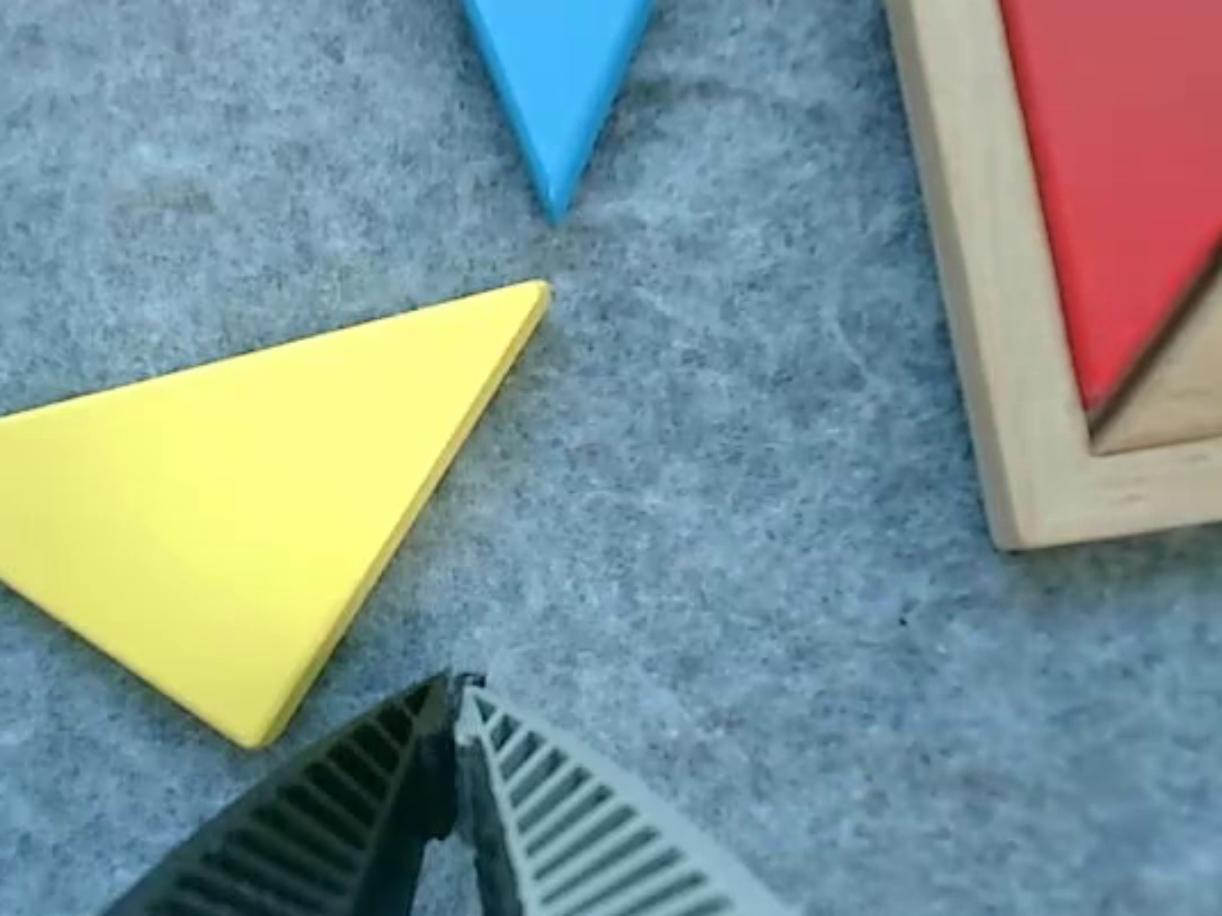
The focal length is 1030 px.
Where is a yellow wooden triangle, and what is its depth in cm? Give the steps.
Pixel: (218, 503)
Opposite edges: (194, 369), (285, 723)
Size in pixels = √((285 - 194)² + (723 - 369)²) = 366 px
True size ≈ 4.5 cm
Distance from the camera = focal length · true size / size in pixels = 1030 · 4.5 / 366 = 12.7 cm
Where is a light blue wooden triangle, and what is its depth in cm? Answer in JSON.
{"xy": [556, 67], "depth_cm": 12.4}
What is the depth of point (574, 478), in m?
0.13
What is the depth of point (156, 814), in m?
0.13
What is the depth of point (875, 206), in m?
0.13
